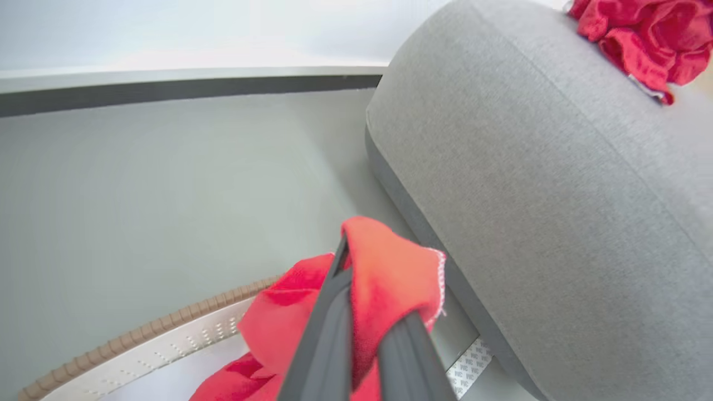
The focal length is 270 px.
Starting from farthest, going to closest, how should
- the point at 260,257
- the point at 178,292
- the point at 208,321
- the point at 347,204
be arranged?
the point at 347,204 → the point at 260,257 → the point at 178,292 → the point at 208,321

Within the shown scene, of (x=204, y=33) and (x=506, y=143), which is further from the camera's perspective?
(x=204, y=33)

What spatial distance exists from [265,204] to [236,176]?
2.77 inches

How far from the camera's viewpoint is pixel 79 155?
0.373 metres

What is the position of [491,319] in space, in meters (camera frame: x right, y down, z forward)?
(0.188, 0.152, 0.378)

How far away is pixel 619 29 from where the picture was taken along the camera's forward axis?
0.965ft

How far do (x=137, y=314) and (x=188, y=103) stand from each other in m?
0.366

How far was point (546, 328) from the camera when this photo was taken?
31.2 centimetres

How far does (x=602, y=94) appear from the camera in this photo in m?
0.268

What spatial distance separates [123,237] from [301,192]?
0.258m

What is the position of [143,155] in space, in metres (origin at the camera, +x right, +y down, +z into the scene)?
(-0.328, -0.087, 0.410)

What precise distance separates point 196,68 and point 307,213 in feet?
0.998

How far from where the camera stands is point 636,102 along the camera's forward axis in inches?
10.73

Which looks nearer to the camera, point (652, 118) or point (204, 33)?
point (652, 118)

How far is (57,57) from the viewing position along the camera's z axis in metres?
0.341

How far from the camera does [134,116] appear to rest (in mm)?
434

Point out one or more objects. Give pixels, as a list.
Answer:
- red cloth (390, 272)

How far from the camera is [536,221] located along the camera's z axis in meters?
0.290
